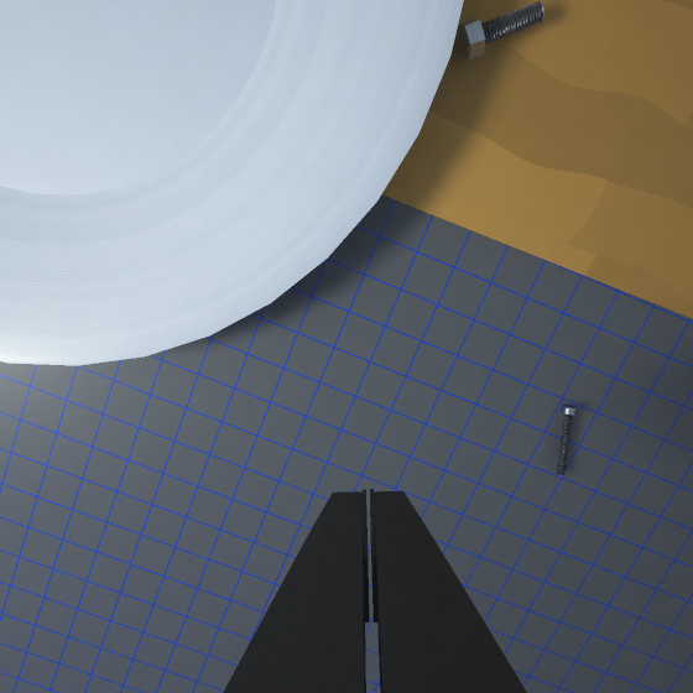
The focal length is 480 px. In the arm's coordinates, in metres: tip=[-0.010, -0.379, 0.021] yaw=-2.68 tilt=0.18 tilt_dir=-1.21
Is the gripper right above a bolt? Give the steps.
Bolt: at (566, 436)
Going straight down, the gripper lands at: (361, 400)
Gap right in the picture ~ 0.073 m
Gap up in the picture ~ -0.015 m
Picture right, in the arm's axes = (cos(yaw), sin(yaw)) = (cos(-2.68), sin(-2.68)) = (-0.895, -0.445)
Picture up, in the arm's axes = (-sin(yaw), cos(yaw)) = (0.445, -0.895)
Move = gap right * picture right + gap up * picture up = 0.073 * (-0.895, -0.445) + (-0.015) * (0.445, -0.895) = (-0.072, -0.019) m
Target = tip + move = (-0.010, -0.379) + (-0.072, -0.019) = (-0.082, -0.398) m
Distance to move = sqrt((-0.072)**2 + (-0.019)**2) = 0.074 m
Lined up (within 0.02 m)? 0.074 >= 0.02, so no
